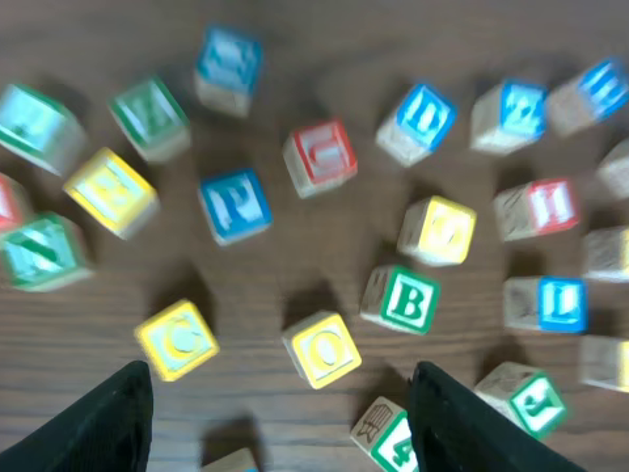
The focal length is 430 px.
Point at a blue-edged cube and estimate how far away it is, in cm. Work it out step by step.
Position in the image: (237, 211)
Edges: (224, 176), (246, 237)
Apparent size = sqrt((246 - 224)**2 + (237 - 176)**2) = 65 px
True size ~ 3.4 cm
Depth = focal length * true size / apparent size = 430 * 3.4 / 65 = 22.5 cm
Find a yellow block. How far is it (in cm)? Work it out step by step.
Position in the image: (321, 342)
Edges: (312, 325), (338, 377)
Apparent size = sqrt((338 - 312)**2 + (377 - 325)**2) = 58 px
True size ~ 3.1 cm
Depth = focal length * true size / apparent size = 430 * 3.1 / 58 = 23.0 cm
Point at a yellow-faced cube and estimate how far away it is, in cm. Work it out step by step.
Position in the image: (176, 338)
Edges: (149, 357), (205, 323)
Apparent size = sqrt((205 - 149)**2 + (357 - 323)**2) = 66 px
True size ~ 3.1 cm
Depth = focal length * true size / apparent size = 430 * 3.1 / 66 = 20.2 cm
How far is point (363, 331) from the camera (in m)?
0.261
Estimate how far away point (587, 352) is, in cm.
28.0
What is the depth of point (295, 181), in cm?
25.8
